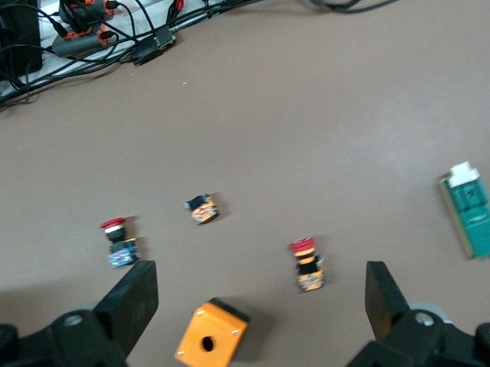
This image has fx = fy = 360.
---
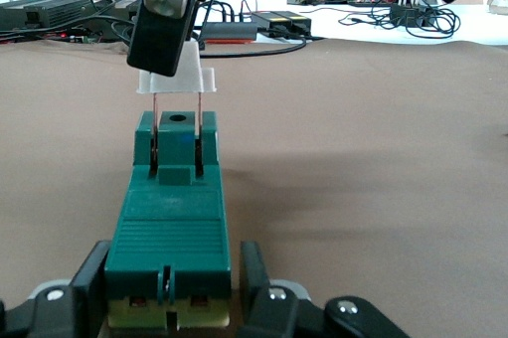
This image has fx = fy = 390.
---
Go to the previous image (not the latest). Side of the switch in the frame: right.
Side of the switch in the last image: left.
